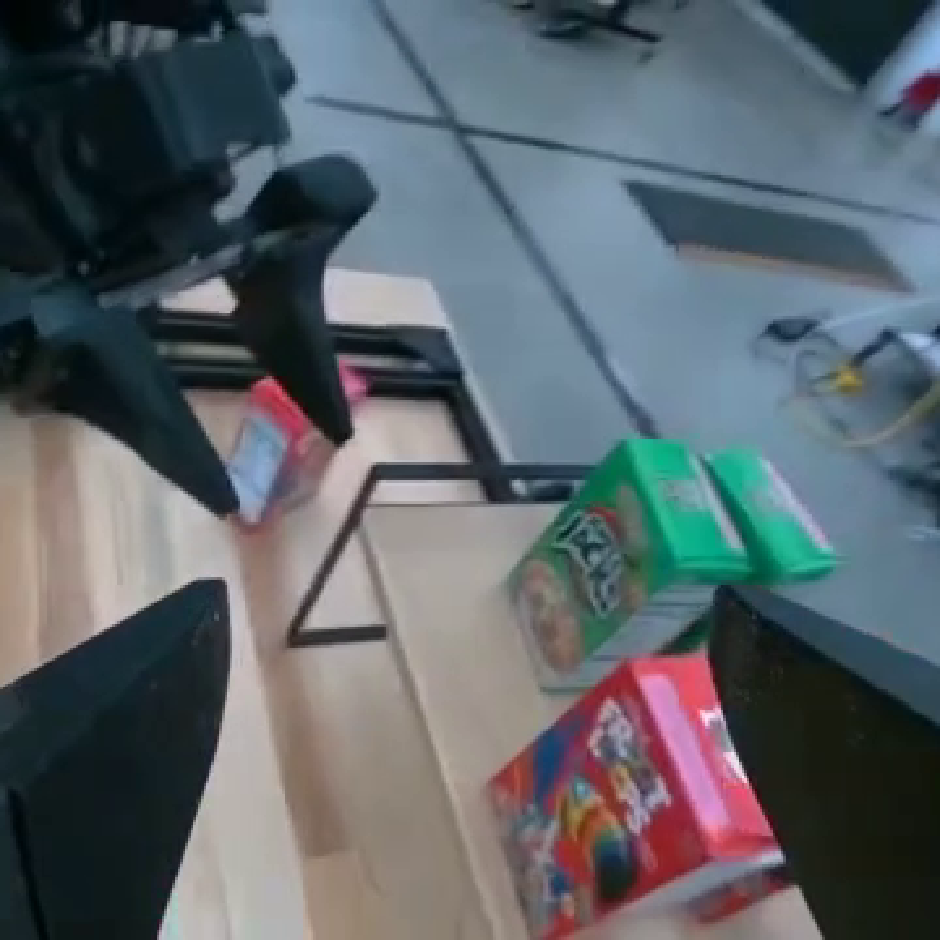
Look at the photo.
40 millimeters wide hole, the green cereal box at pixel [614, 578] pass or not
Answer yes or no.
No

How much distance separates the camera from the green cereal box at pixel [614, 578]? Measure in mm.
391 millimeters

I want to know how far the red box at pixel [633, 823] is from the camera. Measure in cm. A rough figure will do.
30 centimeters

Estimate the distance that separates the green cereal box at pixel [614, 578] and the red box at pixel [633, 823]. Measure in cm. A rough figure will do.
12 centimeters

